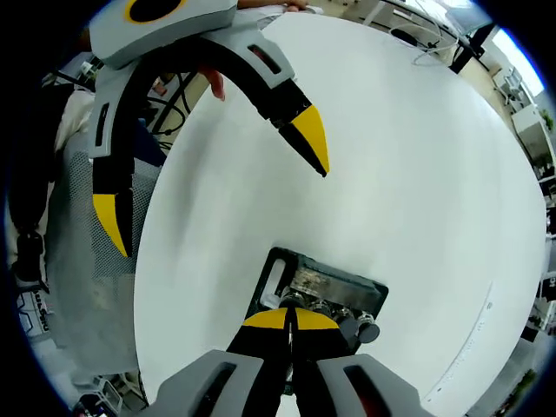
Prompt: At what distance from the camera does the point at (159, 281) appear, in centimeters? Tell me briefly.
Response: The depth of the point at (159, 281) is 19.6 cm.

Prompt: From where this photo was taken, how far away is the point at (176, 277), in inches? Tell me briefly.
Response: The z-distance from the camera to the point at (176, 277) is 7.6 in.

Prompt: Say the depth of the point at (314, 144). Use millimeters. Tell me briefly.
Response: The range from the camera to the point at (314, 144) is 108 mm.

